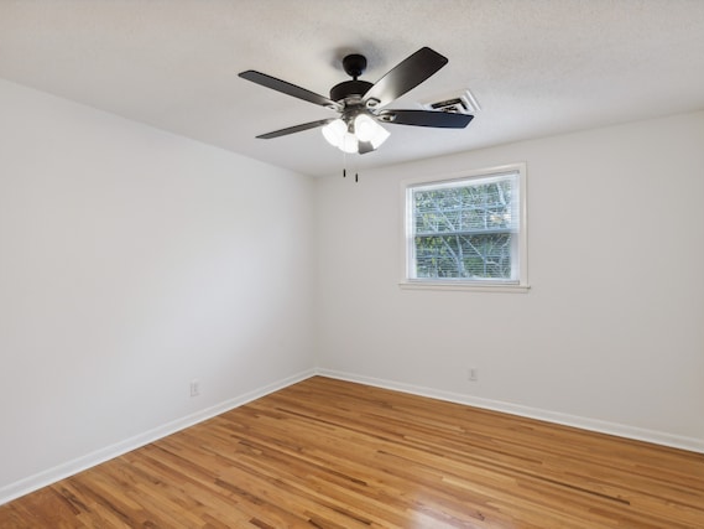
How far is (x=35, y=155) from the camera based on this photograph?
7.71 feet

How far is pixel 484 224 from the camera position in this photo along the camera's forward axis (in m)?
3.63

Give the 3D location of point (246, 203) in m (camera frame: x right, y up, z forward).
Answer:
(-1.03, 0.60, 3.79)

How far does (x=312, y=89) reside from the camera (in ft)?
7.59

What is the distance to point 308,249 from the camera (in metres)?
4.60

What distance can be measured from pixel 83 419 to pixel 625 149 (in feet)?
14.2

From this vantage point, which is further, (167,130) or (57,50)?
(167,130)

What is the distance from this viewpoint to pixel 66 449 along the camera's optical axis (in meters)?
2.47

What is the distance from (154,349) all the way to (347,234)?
7.54ft

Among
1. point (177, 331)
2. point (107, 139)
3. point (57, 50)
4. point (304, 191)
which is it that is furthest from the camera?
point (304, 191)

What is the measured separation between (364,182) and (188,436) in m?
2.95

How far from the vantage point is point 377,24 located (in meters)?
1.70

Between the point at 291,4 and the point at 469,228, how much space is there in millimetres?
2638

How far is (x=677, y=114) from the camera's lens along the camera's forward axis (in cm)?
274

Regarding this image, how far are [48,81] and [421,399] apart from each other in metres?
3.75

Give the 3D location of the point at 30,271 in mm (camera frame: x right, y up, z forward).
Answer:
(-1931, -45, 2319)

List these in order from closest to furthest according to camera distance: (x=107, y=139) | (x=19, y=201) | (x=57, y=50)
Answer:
(x=57, y=50), (x=19, y=201), (x=107, y=139)

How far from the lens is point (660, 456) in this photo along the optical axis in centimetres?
264

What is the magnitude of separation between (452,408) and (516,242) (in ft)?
5.32

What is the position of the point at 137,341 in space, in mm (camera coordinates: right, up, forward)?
(-1601, -574, 2889)

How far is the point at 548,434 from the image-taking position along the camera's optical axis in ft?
9.82

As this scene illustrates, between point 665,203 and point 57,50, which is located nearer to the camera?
point 57,50
